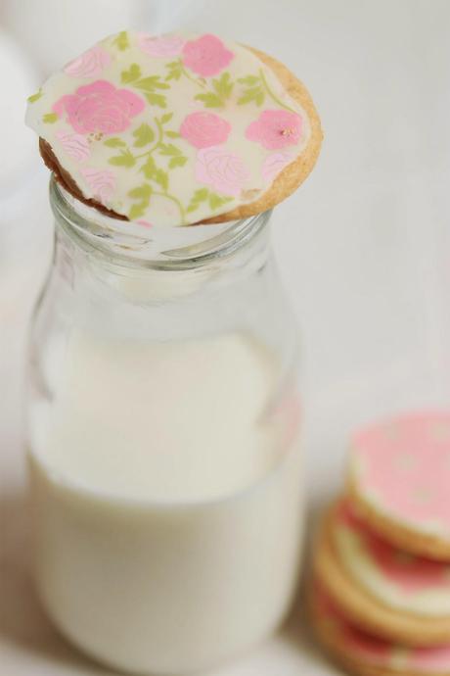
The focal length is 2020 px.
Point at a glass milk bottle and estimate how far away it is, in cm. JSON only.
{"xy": [164, 441], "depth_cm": 49.7}
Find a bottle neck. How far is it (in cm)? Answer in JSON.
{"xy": [156, 249], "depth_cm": 45.3}
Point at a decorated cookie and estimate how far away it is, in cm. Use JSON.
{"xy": [176, 127], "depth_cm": 44.8}
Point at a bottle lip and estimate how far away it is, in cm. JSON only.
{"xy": [151, 239], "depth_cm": 45.1}
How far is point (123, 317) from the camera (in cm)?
49.6
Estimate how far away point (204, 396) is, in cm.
50.0
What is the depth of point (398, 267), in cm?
65.8
